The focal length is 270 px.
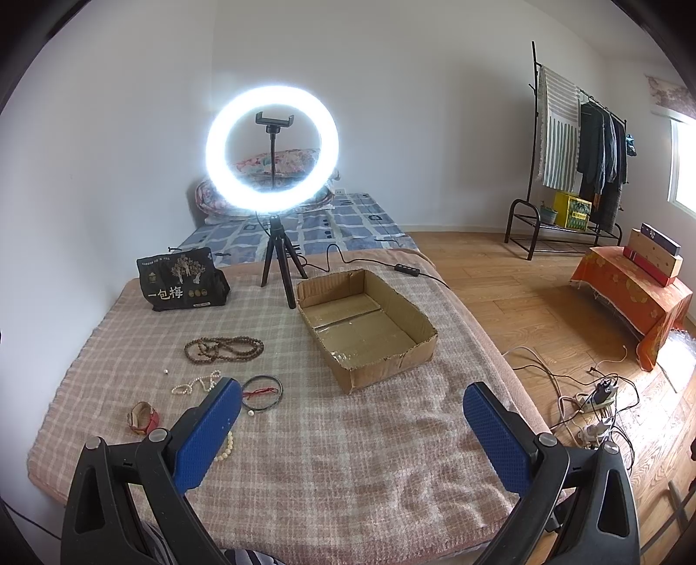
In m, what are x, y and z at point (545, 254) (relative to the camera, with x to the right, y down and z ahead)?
(1.536, -0.370, 1.670)

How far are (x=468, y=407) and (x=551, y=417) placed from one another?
0.852m

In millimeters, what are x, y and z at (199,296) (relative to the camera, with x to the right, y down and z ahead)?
(-360, -13, 570)

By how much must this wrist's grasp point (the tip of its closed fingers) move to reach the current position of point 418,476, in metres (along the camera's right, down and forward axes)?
(0.083, 0.178, 0.141)

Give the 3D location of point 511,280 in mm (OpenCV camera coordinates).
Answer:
(933, -126, 1342)

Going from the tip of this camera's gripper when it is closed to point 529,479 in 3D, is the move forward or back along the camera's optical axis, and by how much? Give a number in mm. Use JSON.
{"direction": "back", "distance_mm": 78}

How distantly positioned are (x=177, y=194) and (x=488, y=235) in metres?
2.163

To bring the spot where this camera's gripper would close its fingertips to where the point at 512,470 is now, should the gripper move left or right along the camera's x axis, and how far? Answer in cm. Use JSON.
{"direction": "right", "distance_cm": 5.0}

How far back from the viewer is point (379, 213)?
127.8 cm

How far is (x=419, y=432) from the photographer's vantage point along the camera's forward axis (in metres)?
0.321

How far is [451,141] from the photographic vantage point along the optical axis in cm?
158.1

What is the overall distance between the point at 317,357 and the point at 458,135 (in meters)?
1.907

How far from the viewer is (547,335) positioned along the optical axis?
36.92 inches

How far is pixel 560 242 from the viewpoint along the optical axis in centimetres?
187.8

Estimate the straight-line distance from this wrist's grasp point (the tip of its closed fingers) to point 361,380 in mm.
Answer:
249

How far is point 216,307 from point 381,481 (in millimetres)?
521

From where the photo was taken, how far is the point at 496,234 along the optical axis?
1980 millimetres

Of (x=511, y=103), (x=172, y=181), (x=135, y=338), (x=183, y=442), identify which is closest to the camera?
(x=183, y=442)

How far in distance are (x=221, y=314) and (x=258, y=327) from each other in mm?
114

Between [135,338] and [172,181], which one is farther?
[172,181]

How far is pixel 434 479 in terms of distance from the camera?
26.6 centimetres

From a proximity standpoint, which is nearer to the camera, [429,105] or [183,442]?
[183,442]

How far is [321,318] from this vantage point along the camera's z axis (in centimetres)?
53.5

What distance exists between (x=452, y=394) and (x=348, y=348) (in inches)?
7.63

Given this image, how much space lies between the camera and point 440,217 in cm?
192.1

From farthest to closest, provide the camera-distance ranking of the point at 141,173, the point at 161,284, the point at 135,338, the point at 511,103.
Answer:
the point at 511,103 > the point at 141,173 > the point at 161,284 > the point at 135,338

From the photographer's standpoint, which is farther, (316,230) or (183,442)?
(316,230)
